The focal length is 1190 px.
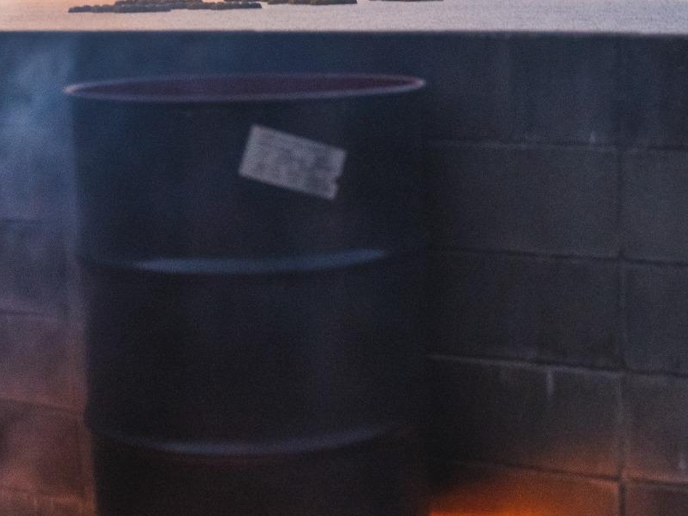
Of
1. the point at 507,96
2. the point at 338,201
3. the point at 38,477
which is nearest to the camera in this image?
the point at 338,201

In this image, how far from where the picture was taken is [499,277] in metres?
3.36

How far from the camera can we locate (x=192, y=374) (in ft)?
9.03

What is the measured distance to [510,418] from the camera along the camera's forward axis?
11.2 feet

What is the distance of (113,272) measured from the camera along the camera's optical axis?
9.27ft

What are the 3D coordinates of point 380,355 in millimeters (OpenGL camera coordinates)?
(89, -230, -2847)

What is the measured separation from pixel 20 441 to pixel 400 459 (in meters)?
1.81

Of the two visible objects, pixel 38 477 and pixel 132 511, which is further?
pixel 38 477

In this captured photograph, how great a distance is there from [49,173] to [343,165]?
64.9 inches

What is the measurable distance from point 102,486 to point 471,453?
1.05m

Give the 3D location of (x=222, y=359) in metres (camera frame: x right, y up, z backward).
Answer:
(-0.26, -0.22, -2.72)

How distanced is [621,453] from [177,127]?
4.97ft

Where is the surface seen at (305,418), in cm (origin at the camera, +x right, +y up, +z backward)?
(-8, -36, -275)

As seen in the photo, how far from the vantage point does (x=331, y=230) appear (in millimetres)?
2708

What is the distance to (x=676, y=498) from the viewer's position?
3.20 metres

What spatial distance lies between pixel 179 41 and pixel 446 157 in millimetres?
952

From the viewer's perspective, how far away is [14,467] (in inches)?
170

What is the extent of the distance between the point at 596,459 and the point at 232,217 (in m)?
1.31

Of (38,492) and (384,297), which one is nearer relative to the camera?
(384,297)

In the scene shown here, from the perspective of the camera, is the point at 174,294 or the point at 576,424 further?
the point at 576,424

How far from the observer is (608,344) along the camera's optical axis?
3217mm

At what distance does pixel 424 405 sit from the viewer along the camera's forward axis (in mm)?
3055

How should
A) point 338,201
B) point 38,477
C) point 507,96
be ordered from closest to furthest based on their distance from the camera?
1. point 338,201
2. point 507,96
3. point 38,477
